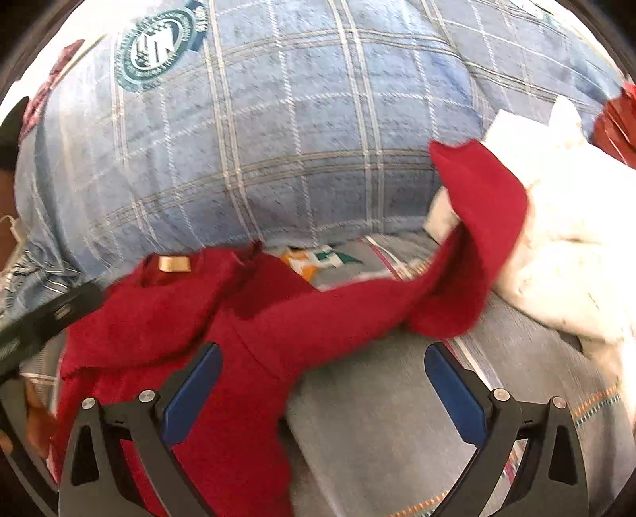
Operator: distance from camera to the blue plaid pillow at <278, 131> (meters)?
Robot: 0.231 m.
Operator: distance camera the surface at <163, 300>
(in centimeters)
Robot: 22.3 cm.
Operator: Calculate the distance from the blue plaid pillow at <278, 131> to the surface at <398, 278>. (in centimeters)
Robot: 20.0 cm.
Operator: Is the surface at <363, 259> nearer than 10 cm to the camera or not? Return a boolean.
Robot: False
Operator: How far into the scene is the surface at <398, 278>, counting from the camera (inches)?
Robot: 9.0 in.
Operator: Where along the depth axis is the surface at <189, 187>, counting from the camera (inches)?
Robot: 9.9 in.
